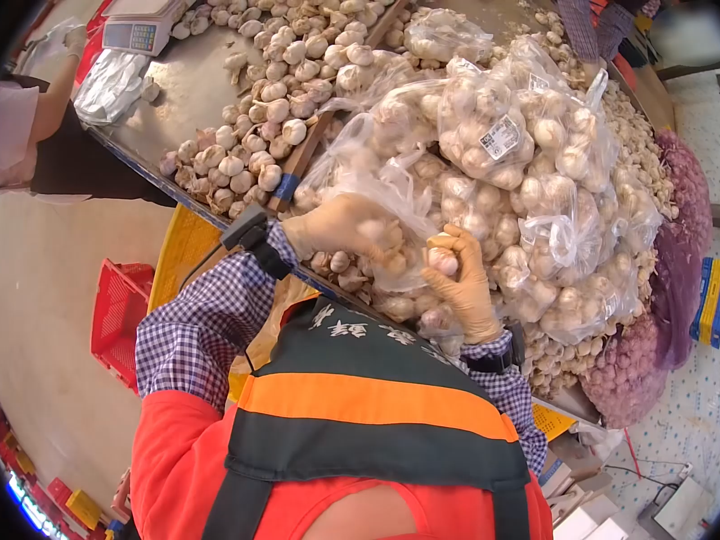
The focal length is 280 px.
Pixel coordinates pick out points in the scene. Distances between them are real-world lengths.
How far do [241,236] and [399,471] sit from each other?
301 millimetres

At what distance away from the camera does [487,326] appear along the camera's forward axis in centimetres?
33.2

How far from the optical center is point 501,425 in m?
0.21

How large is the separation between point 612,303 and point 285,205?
0.60 m

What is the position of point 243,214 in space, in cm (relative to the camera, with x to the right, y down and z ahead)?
(-15.0, -7.0, 33.0)

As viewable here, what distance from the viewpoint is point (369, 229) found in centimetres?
38.0

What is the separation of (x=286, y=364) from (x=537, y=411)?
1.00 metres

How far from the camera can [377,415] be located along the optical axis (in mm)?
194

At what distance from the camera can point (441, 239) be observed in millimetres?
366

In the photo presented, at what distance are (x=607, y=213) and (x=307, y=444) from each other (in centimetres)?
52.7

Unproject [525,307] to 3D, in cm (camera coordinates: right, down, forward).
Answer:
(27.1, 6.2, 39.5)

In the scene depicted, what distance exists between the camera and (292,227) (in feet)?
1.10

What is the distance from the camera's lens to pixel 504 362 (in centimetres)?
33.6

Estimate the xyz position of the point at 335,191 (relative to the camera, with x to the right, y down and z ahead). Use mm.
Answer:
(-37, -116, 397)

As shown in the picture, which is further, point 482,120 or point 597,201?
point 597,201

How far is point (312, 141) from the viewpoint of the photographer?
16.86 inches

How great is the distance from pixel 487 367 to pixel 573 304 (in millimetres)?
184

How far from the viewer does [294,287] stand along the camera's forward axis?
0.78 meters

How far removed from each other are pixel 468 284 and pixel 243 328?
0.30 meters
